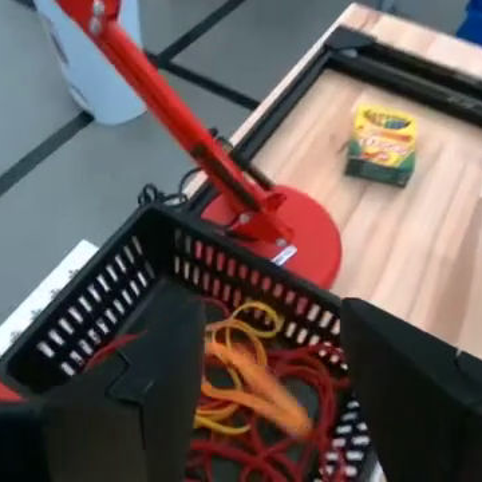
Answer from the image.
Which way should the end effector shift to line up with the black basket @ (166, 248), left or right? Left
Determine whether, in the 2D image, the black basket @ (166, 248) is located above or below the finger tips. Above
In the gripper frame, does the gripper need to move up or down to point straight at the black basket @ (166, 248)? Down
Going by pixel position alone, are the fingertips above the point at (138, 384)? Yes
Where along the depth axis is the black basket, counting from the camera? 247 mm
